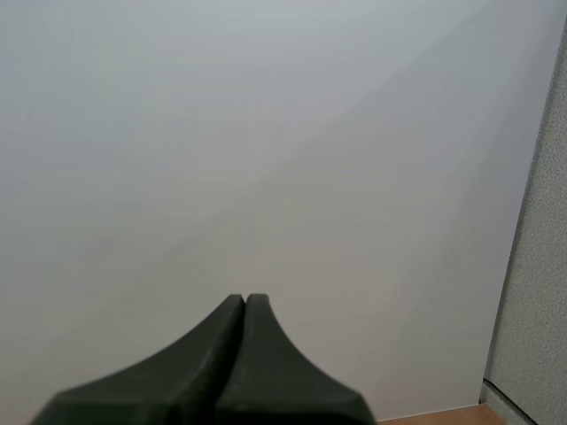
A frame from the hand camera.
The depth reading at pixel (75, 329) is 397 millimeters.
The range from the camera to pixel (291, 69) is 357 millimeters.
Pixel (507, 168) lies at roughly 431 millimeters from the camera.
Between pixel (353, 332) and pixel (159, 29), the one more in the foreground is pixel (159, 29).
